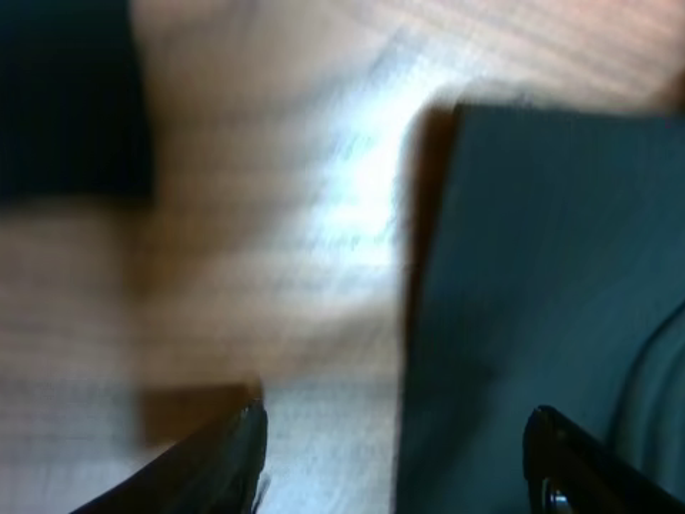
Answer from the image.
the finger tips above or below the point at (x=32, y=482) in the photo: Above.
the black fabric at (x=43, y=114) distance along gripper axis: 11 mm.
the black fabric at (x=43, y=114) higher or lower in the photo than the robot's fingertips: Higher.
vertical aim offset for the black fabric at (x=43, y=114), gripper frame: Up 60 mm.
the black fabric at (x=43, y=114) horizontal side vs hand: Left.
